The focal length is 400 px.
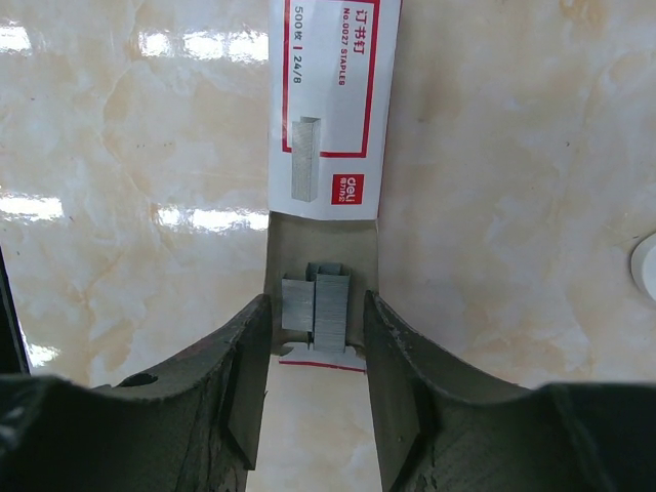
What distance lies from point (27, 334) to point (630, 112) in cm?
25.2

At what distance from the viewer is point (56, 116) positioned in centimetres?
14.3

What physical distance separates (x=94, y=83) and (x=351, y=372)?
0.147 meters

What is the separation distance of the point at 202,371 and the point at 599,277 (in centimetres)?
14.7

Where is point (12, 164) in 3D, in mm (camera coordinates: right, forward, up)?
(-119, 150, 32)

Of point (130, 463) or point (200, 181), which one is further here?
point (200, 181)

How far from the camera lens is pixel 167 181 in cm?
14.9

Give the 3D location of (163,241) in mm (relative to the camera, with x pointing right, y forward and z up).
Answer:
(-64, 157, 3)

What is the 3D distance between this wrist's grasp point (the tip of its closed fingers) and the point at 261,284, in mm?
26

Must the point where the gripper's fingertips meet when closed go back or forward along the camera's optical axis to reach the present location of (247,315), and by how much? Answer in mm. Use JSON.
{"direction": "back", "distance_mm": 30}

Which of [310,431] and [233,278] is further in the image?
[310,431]

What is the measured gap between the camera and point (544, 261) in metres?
0.150

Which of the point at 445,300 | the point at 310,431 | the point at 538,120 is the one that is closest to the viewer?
the point at 538,120

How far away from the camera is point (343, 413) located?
0.591ft

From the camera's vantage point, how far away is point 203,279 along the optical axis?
0.530 feet

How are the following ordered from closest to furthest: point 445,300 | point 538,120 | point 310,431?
point 538,120 < point 445,300 < point 310,431

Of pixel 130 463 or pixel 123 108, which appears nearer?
pixel 130 463

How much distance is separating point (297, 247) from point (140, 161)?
6.6cm

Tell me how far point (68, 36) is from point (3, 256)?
9.3 centimetres

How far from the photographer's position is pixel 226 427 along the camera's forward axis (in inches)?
2.98

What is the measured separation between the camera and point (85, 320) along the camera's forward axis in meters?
0.172

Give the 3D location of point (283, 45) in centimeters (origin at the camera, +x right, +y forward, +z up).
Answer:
(-1.2, 11.0, 5.6)

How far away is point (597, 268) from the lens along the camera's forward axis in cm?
15.0

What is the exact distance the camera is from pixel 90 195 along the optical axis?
152 millimetres

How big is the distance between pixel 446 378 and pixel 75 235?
0.495 ft

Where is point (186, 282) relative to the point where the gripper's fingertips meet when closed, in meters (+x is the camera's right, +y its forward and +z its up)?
(-0.054, 0.013, 0.007)

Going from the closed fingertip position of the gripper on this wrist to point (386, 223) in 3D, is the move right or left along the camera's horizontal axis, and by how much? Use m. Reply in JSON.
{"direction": "right", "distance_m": 0.026}
